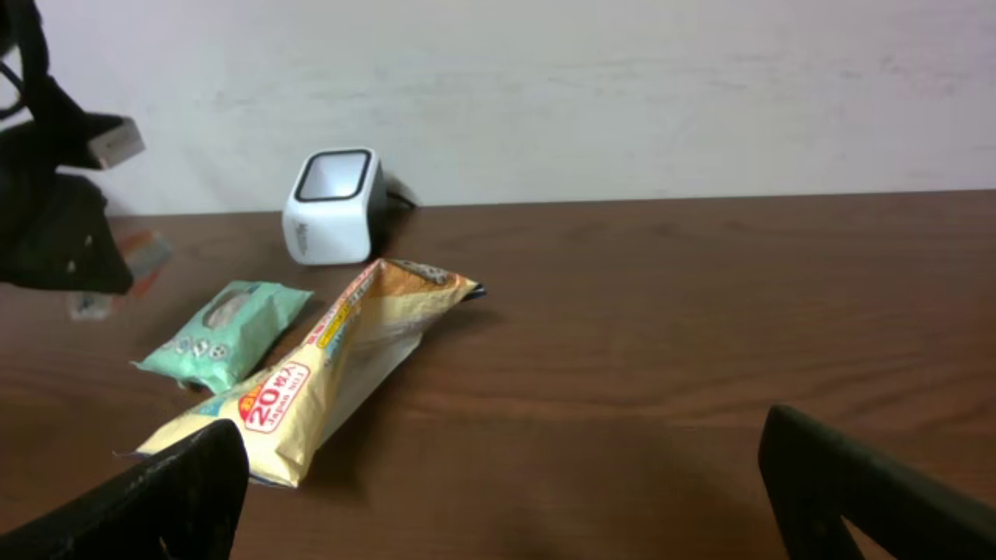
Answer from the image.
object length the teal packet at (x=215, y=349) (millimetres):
102
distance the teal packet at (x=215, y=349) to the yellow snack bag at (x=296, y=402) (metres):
0.150
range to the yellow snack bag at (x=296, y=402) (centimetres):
24.8
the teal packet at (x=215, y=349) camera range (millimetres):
359
